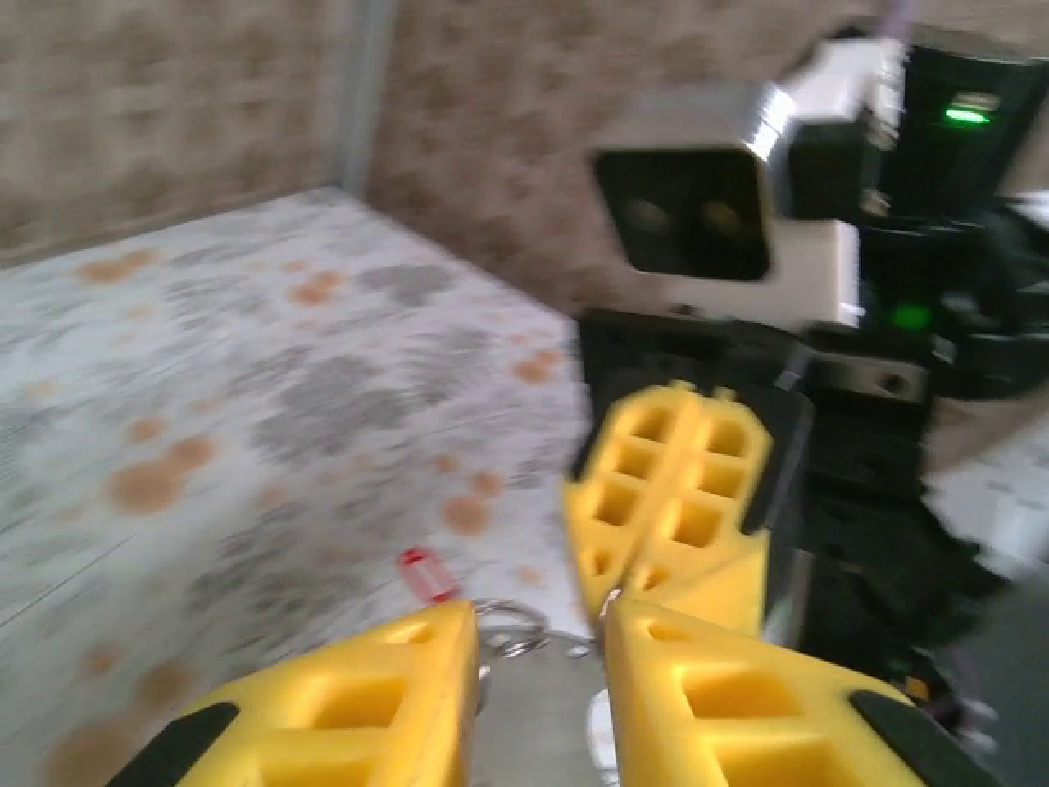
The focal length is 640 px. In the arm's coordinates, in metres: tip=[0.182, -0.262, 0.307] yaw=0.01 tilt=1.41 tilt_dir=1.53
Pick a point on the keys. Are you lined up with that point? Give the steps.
Keys: at (423, 576)
Where the gripper would land if lowered straight down: below the picture
Error right in the picture ≈ 0.005 m
Error up in the picture ≈ 0.229 m
Picture right, in the arm's axes = (cos(yaw), sin(yaw)) = (cos(0.01), sin(0.01)) = (1.000, 0.010)
Picture up, in the arm's axes = (-sin(yaw), cos(yaw)) = (-0.010, 1.000)
Move = error right * picture right + error up * picture up = 0.005 * (1.000, 0.010) + 0.229 * (-0.010, 1.000) = (0.003, 0.229) m
New position = tip + move = (0.182, -0.262) + (0.003, 0.229) = (0.185, -0.033) m
Distance to move = sqrt(0.003^2 + 0.229^2) = 0.229 m
Lined up (within 0.02 m)? 0.229 >= 0.02, so no
